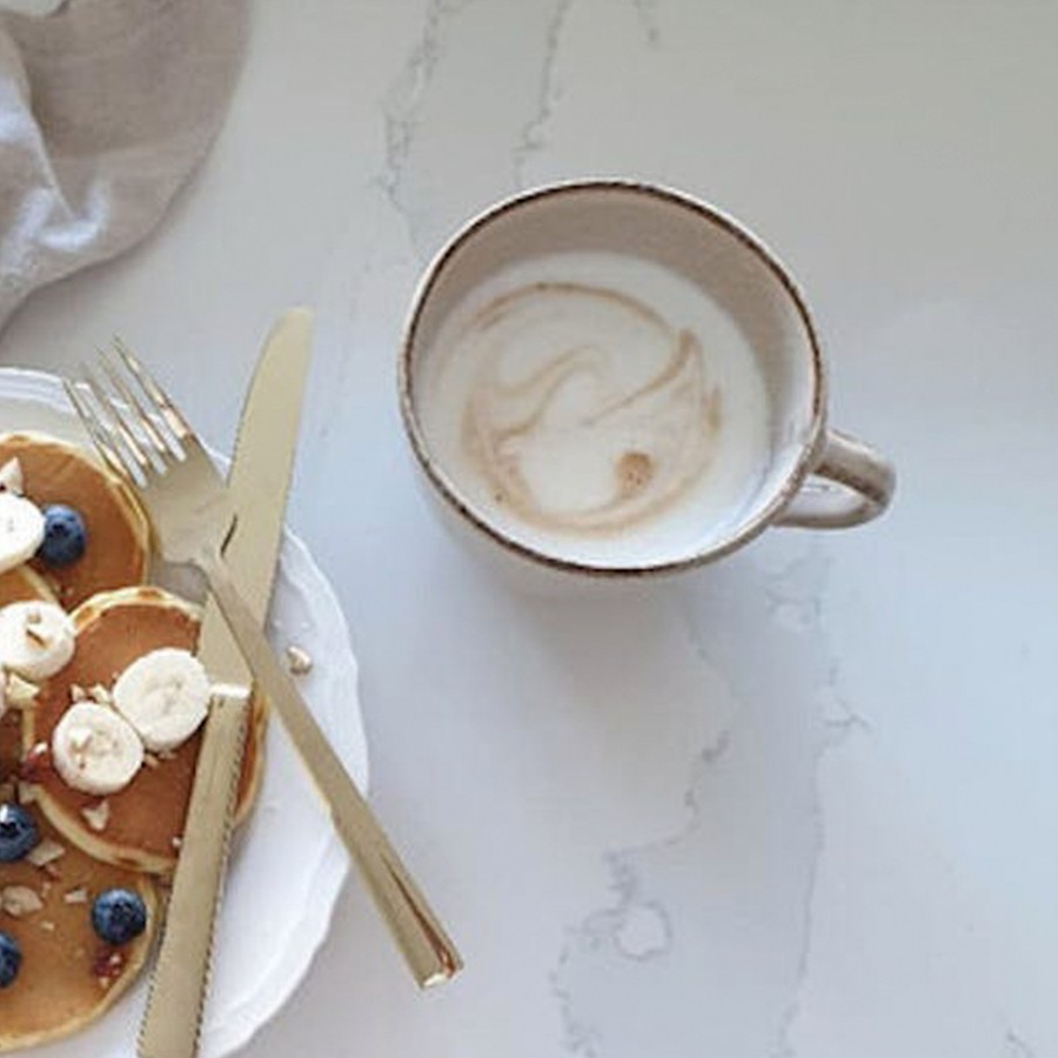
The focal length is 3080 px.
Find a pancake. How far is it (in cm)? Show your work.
Location: (155, 782)
Opposite edges: (124, 590), (131, 866)
Apparent size = sqrt((131 - 124)^2 + (866 - 590)^2) = 276 px
Real size ≈ 8.6 cm
Depth = focal length * real size / apparent size = 3080 * 8.6 / 276 = 96.0 cm
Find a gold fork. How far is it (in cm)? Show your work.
Location: (200, 541)
Opposite edges: (106, 357), (442, 978)
Apparent size = sqrt((442 - 106)^2 + (978 - 357)^2) = 706 px
Real size ≈ 22.2 cm
Depth = focal length * real size / apparent size = 3080 * 22.2 / 706 = 96.8 cm
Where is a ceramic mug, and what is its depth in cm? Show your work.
Location: (623, 381)
Opposite edges: (415, 302), (891, 488)
Apparent size = sqrt((891 - 415)^2 + (488 - 302)^2) = 511 px
Real size ≈ 16.0 cm
Depth = focal length * real size / apparent size = 3080 * 16.0 / 511 = 96.4 cm
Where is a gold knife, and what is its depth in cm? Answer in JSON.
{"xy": [228, 695], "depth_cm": 95.3}
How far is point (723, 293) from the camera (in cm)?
95.7
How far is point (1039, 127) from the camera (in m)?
1.031
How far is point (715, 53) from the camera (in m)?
1.035
